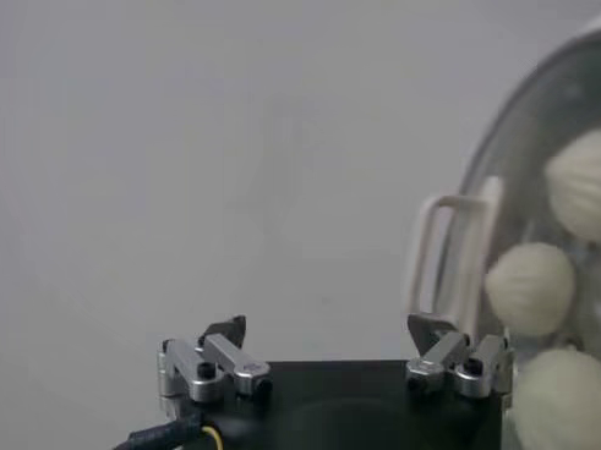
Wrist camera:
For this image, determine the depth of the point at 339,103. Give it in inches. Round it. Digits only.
23
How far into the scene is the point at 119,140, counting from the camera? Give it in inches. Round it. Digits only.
23
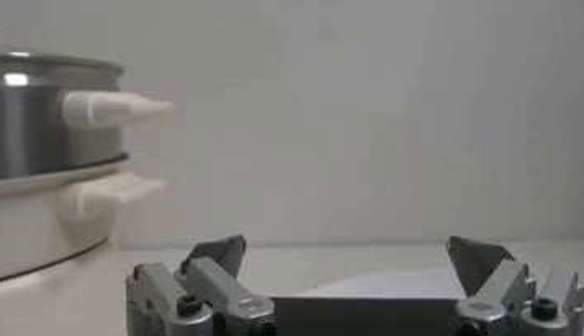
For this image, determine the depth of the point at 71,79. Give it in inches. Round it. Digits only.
14
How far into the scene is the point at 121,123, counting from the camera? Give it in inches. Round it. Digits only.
14
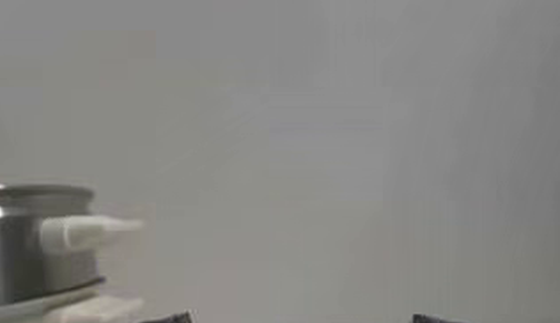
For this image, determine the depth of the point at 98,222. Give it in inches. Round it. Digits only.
15
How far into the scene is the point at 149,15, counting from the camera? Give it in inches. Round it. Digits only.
30
